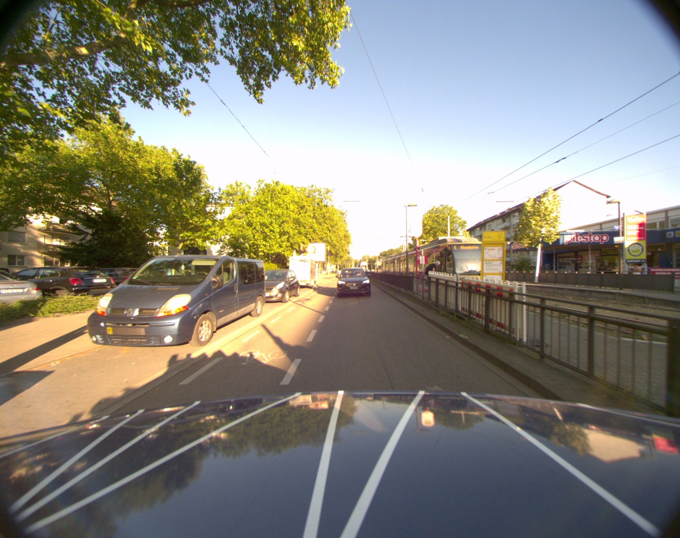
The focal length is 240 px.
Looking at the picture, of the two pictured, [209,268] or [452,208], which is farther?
[452,208]

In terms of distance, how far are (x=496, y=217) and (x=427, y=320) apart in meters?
69.4

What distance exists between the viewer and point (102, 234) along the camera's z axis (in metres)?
24.1

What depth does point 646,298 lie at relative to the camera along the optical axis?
372 inches

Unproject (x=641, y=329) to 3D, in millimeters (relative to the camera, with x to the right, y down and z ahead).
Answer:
(7714, 1468, 6133)

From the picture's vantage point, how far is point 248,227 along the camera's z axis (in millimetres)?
28734

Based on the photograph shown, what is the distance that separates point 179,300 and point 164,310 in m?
0.29

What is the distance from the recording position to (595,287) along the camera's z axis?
43.9ft

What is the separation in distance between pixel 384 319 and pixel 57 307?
10026 mm

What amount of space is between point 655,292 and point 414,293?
10835 mm

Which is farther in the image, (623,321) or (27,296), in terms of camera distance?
(27,296)

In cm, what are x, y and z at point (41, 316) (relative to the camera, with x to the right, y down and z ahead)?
(-841, 124, 669)

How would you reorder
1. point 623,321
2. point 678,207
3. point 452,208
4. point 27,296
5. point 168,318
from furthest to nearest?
1. point 452,208
2. point 678,207
3. point 27,296
4. point 623,321
5. point 168,318

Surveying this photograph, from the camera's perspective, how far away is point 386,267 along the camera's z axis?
118 ft

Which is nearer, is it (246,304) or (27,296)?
(246,304)

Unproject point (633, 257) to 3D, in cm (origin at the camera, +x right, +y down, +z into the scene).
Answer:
(2521, -119, 2060)

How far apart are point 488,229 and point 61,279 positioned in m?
80.5

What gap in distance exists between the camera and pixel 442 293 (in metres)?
7.31

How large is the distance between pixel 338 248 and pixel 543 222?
41.0 metres

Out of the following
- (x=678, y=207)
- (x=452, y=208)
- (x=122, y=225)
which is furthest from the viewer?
(x=452, y=208)

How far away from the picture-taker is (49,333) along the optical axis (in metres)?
5.89

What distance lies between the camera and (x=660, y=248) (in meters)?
31.5

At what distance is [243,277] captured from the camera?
721 cm
